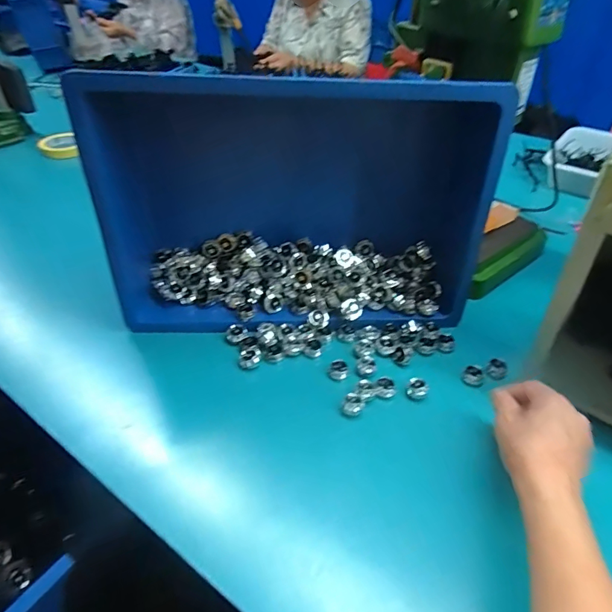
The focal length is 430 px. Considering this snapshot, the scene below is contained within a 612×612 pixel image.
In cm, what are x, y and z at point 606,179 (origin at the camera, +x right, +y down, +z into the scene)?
(26.0, -10.9, 35.4)

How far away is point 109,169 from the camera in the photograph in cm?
53.7

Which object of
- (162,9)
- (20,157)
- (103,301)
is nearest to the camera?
(20,157)

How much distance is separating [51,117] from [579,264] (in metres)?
1.733

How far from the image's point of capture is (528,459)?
353mm

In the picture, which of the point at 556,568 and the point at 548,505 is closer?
the point at 556,568

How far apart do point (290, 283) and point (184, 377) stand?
932 mm

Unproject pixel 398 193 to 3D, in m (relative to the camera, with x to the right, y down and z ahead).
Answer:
(0.142, -0.175, 0.645)

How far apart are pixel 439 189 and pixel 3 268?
4.579 feet

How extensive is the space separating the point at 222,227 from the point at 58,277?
1.038 m

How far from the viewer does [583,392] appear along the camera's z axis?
0.502 m

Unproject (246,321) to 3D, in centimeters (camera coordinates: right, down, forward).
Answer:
(-7.7, 1.8, 57.2)

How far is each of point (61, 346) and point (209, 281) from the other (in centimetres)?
117.8

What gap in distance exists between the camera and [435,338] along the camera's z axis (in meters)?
0.567

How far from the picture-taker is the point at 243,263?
602mm

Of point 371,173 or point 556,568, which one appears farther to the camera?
point 371,173

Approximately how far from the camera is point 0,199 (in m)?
1.273

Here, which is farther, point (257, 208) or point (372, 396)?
point (257, 208)

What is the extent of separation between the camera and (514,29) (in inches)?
19.92

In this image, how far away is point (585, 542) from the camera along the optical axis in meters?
0.299

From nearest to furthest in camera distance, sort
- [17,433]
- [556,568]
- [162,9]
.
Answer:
[556,568] → [17,433] → [162,9]

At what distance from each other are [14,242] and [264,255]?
1142 millimetres

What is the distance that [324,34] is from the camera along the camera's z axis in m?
1.544
